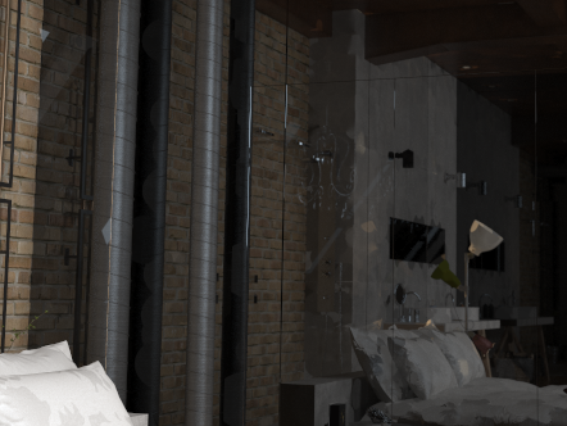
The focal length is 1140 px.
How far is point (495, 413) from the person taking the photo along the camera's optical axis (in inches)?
197

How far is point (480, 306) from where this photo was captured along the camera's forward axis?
16.6 ft

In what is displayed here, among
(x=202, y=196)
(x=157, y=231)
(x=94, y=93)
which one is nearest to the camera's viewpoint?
(x=94, y=93)

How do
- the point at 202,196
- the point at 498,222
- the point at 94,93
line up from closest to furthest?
1. the point at 94,93
2. the point at 498,222
3. the point at 202,196

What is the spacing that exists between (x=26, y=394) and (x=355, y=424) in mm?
2186

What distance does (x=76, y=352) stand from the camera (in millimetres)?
4575

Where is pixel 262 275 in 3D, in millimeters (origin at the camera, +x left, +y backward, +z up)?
(101, -5499, -298)

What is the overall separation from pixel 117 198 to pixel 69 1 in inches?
51.1

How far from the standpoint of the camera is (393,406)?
17.0ft

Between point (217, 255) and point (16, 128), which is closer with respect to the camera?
point (16, 128)

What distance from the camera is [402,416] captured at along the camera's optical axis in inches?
203

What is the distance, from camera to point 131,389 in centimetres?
574

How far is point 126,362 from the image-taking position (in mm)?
5597

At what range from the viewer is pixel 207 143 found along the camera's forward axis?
5404mm

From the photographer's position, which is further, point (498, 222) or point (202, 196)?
point (202, 196)

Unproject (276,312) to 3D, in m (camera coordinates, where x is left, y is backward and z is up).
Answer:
(0.03, -5.45, -0.47)

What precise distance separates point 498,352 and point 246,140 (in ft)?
5.22

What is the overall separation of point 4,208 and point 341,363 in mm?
1855

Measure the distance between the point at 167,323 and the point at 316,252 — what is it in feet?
2.84

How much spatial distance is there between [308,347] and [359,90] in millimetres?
1233

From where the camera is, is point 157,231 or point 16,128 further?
point 157,231

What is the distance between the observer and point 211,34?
544 centimetres

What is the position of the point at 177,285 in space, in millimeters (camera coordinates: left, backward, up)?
(523, -5680, -357)
